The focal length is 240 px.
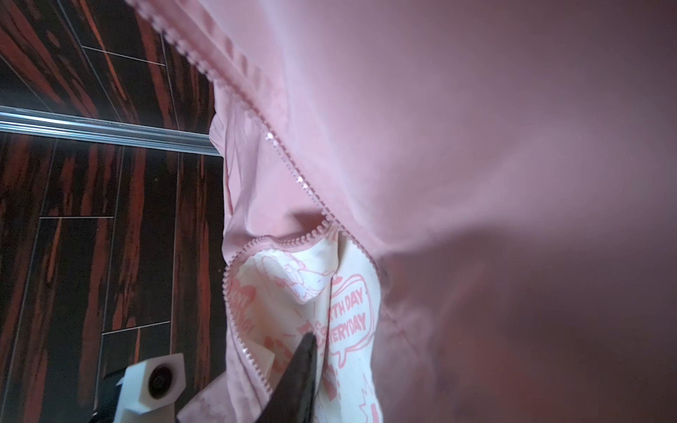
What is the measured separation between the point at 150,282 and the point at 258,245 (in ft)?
1.77

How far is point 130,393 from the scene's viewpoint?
6.54 inches

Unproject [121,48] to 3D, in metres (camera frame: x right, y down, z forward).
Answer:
(-0.376, -0.253, 0.396)

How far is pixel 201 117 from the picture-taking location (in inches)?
23.01

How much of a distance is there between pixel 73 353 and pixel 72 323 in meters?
0.05

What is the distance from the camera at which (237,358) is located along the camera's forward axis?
0.15 metres

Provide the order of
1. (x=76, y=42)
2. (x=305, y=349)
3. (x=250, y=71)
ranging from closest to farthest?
(x=250, y=71) → (x=305, y=349) → (x=76, y=42)

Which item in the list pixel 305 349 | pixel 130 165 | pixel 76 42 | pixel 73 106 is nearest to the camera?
pixel 305 349

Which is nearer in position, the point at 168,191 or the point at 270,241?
the point at 270,241

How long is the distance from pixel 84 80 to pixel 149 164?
0.20 meters

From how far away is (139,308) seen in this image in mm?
509

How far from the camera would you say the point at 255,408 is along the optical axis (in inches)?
5.50

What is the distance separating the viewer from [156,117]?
0.56 m

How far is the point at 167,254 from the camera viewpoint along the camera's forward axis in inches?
22.09

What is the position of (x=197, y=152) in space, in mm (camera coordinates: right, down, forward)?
(-410, -149, 656)

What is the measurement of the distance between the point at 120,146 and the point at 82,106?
0.321ft

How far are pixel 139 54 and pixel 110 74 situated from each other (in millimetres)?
83

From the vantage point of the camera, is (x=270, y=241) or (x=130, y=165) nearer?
(x=270, y=241)

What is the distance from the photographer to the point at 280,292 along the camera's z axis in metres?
0.17

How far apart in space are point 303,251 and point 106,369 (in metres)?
0.61

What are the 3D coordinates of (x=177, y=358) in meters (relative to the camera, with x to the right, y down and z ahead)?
(-0.137, 0.114, 0.192)

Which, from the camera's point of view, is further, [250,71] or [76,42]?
[76,42]

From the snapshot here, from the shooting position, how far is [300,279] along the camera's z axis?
159mm
